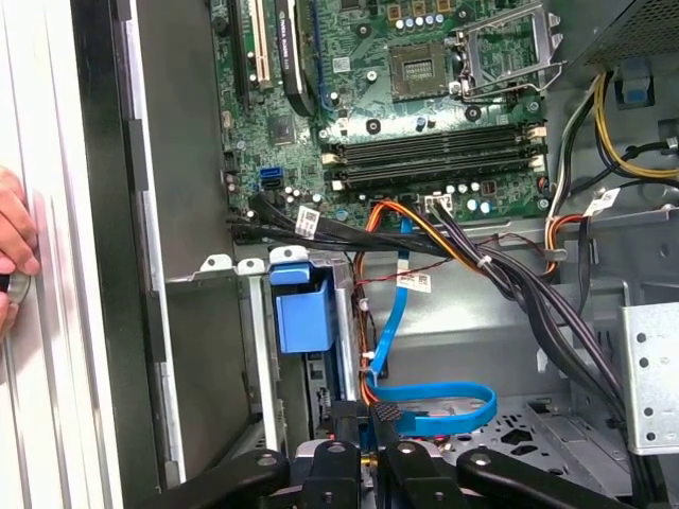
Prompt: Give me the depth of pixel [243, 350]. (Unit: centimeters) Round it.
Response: 35 cm.

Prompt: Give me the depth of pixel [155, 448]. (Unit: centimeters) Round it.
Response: 18 cm.

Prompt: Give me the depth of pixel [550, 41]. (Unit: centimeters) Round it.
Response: 28 cm.

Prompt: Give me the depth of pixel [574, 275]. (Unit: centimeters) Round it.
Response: 27 cm.

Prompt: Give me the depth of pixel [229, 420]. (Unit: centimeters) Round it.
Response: 29 cm.

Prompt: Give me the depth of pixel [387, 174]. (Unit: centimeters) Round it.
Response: 31 cm.

